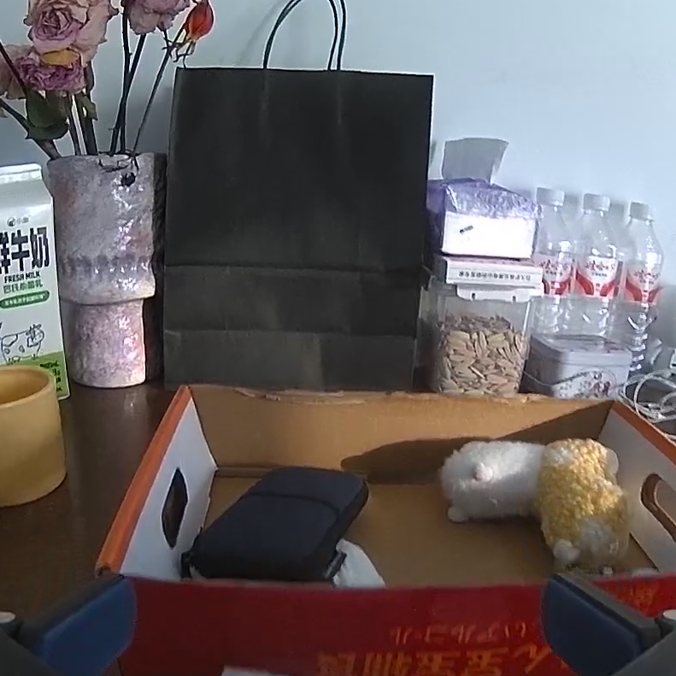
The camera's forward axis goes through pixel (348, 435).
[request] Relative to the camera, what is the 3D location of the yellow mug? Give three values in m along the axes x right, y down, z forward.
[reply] (-0.221, 0.014, 0.379)
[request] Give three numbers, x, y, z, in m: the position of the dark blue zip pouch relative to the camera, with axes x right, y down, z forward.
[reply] (-0.034, 0.056, 0.336)
